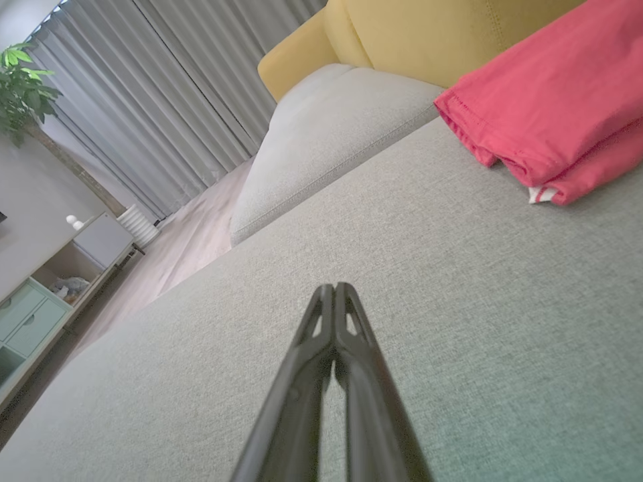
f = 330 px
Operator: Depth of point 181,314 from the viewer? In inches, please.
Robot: 14.9
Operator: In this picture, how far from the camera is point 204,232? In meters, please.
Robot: 2.349
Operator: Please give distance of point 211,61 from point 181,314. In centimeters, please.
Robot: 360.0
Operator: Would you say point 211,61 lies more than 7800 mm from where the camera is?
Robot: No.
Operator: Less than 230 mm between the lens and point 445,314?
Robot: Yes.
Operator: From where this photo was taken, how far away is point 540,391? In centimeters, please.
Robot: 13.0
